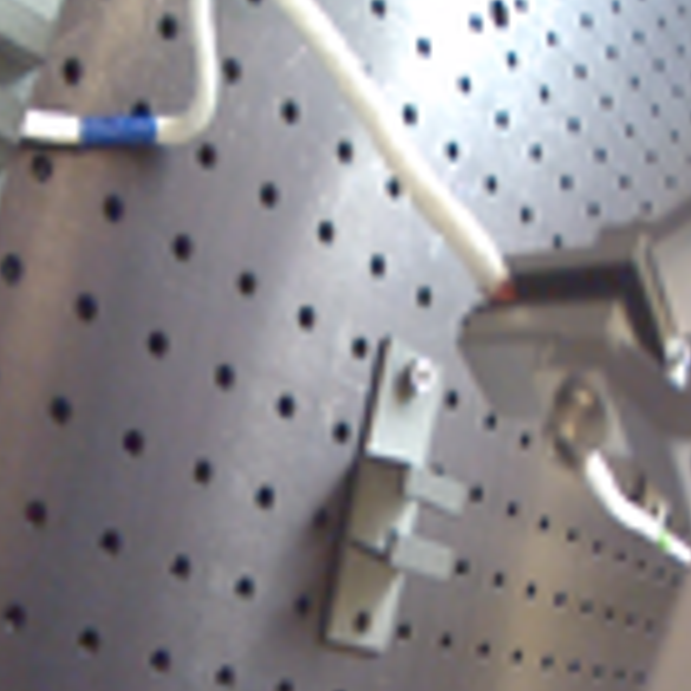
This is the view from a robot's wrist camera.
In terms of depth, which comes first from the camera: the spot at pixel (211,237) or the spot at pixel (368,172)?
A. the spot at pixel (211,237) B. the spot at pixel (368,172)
A.
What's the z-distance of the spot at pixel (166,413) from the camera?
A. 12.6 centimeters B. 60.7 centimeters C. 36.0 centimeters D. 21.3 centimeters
D.
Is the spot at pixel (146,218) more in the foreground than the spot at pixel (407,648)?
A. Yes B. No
A.
